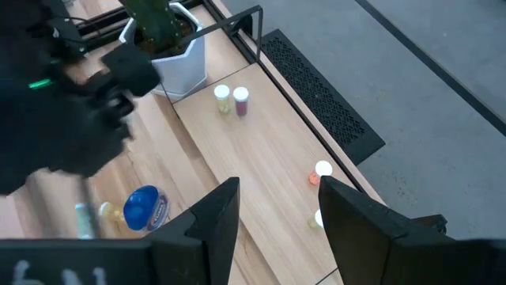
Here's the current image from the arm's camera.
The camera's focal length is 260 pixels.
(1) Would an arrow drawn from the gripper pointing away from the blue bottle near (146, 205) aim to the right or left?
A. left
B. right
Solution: B
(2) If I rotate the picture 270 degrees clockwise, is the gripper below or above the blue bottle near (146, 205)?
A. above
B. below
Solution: A
